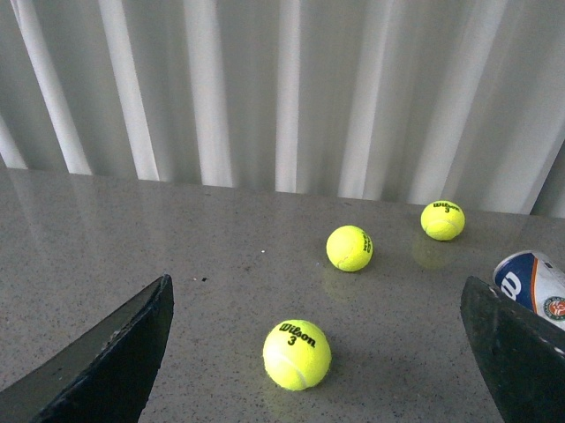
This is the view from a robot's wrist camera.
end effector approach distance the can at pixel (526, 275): 9 inches
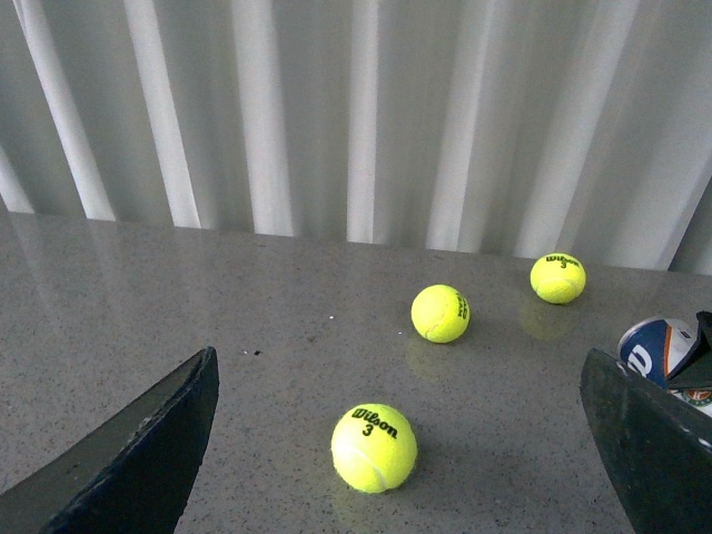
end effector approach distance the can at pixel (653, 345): 9 inches
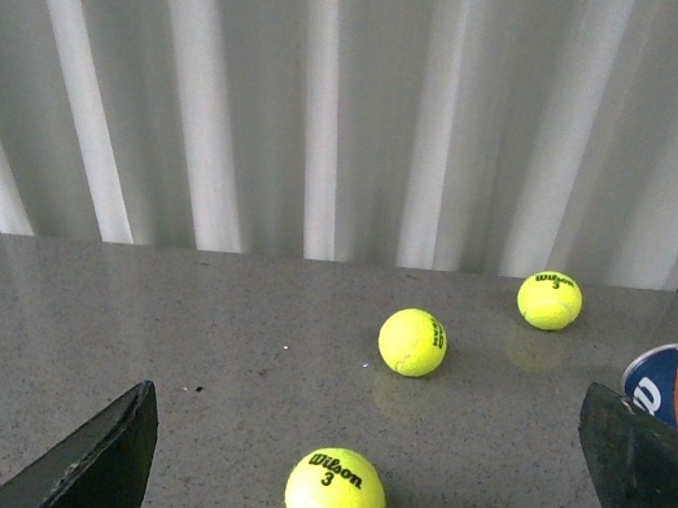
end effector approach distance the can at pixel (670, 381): 9 inches
